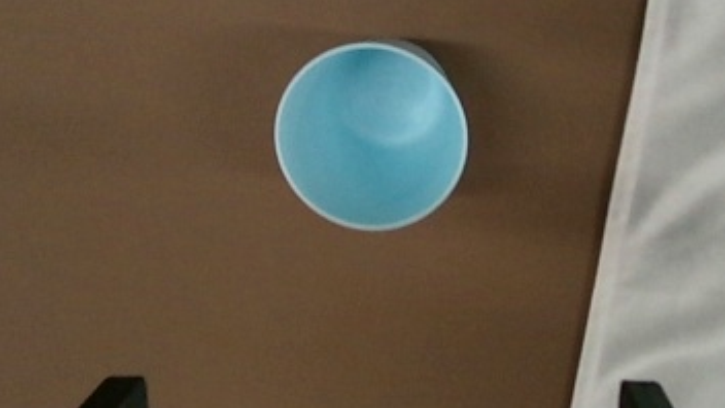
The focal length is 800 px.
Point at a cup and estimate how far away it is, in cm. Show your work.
Location: (369, 116)
Endpoints: (274, 136), (466, 136)
Size in pixels = 466 − 274 = 192 px
Actual size ≈ 8.7 cm
Depth = focal length × actual size ÷ size in pixels = 800 × 8.7 ÷ 192 = 36.2 cm
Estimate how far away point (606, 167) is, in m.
0.40
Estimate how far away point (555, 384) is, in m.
0.43
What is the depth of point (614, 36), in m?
0.38
